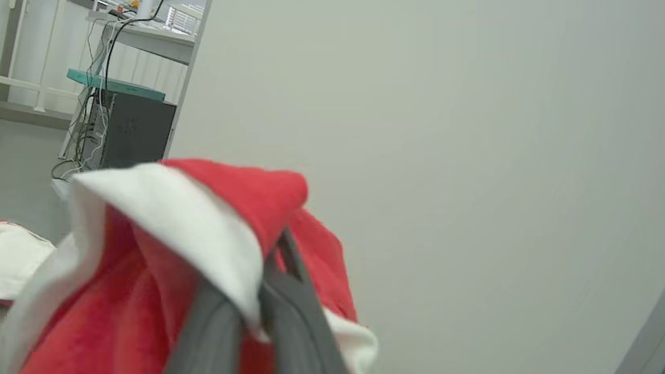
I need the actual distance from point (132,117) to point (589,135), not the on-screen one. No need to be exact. 181 cm.
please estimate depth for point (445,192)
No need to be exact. 59 cm.
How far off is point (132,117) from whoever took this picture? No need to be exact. 178 cm.
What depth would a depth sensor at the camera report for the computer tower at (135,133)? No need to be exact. 182 cm.
